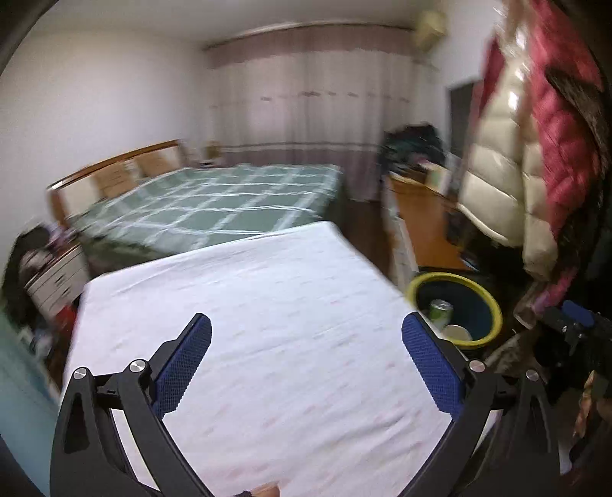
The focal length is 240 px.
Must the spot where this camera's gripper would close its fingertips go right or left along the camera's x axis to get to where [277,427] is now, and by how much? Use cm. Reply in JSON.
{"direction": "left", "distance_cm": 2.9}

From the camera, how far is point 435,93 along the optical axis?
2.015 m

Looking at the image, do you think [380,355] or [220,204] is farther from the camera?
[220,204]

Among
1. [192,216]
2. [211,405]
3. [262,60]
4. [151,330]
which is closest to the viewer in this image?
[211,405]

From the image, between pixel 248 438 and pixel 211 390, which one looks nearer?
pixel 248 438

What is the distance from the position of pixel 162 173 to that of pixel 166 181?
11.27 inches

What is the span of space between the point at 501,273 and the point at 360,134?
2.709 metres

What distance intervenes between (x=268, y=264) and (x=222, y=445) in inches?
14.04

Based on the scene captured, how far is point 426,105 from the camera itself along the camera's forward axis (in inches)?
90.16

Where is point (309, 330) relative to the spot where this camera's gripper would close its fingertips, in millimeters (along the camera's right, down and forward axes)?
(9, 79, 203)

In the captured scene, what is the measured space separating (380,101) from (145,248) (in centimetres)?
296.5

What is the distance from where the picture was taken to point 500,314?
367 mm

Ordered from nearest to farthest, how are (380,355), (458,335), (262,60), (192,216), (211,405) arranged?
(211,405), (380,355), (458,335), (192,216), (262,60)

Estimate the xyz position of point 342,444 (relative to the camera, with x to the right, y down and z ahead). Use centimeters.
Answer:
(4.1, 20.2, 18.5)

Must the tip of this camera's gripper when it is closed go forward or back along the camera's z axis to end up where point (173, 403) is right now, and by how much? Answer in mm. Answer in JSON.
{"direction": "back", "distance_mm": 67}

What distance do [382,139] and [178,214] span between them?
2543 millimetres

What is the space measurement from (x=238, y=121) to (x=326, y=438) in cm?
359.1

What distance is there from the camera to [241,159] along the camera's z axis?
3.191 metres

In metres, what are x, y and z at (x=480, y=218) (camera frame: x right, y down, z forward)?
(0.497, -0.097, 0.521)

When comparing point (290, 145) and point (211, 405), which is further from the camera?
point (290, 145)

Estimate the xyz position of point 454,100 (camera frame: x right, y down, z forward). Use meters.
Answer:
(1.117, -1.133, 1.208)

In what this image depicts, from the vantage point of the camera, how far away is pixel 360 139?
107.38 inches

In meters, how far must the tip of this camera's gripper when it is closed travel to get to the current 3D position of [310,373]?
0.182

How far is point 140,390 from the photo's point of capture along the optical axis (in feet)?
0.168

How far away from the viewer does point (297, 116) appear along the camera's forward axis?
9.072 feet

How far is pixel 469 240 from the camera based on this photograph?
740mm

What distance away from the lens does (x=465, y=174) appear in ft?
2.085
